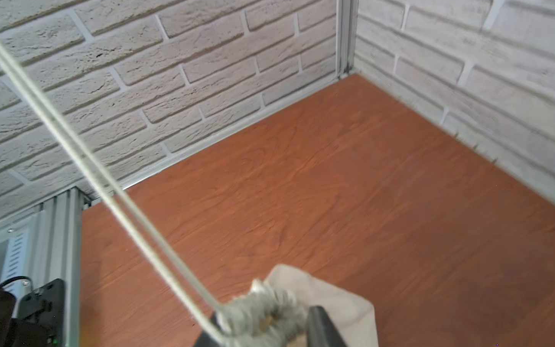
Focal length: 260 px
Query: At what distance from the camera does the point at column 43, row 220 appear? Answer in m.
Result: 0.532
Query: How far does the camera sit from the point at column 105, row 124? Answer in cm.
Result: 51.9
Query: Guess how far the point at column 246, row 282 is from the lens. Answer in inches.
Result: 15.2
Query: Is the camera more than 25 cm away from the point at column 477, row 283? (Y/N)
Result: Y
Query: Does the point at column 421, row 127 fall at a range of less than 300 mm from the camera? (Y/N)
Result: N
